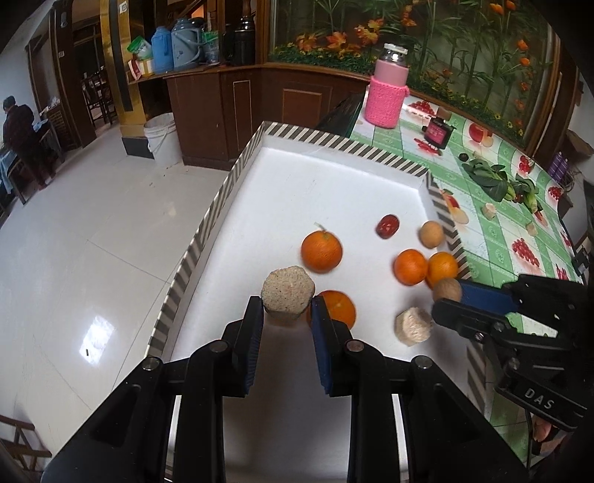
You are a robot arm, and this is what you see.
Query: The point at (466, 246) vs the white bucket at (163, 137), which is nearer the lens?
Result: The closer one is the point at (466, 246).
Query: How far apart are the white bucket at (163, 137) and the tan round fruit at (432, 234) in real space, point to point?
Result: I get 174.4 centimetres.
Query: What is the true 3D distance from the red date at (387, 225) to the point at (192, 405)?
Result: My estimate is 20.4 centimetres.
